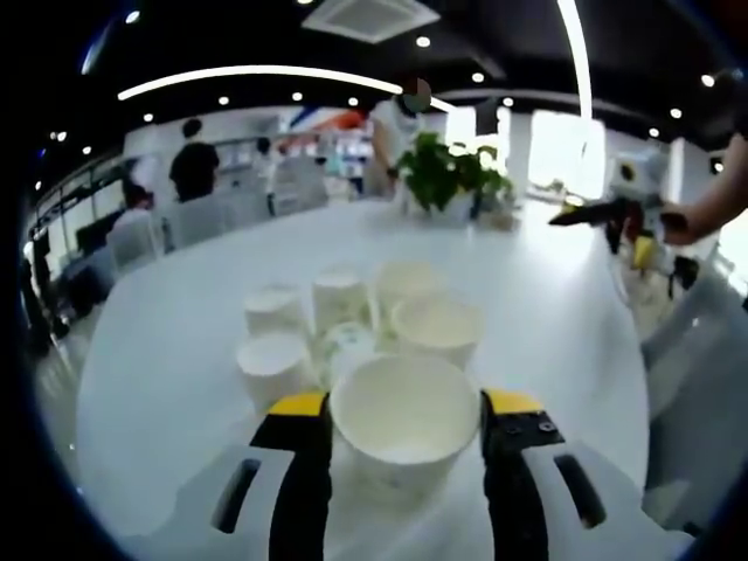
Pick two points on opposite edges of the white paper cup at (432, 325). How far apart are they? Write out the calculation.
Physical size ~ 7.1 cm
Endpoints: (393, 313), (479, 339)
Apparent size = sqrt((479 - 393)**2 + (339 - 313)**2) = 90 px
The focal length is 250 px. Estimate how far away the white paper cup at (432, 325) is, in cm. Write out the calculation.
Distance = focal length * physical size / apparent size = 250 * 7.1 / 90 = 19.7 cm
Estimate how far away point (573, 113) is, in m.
3.013
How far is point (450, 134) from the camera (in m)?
4.920
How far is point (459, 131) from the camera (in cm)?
474.2
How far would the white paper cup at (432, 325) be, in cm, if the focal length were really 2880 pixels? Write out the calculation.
Distance = focal length * physical size / apparent size = 2880 * 7.1 / 90 = 227.2 cm
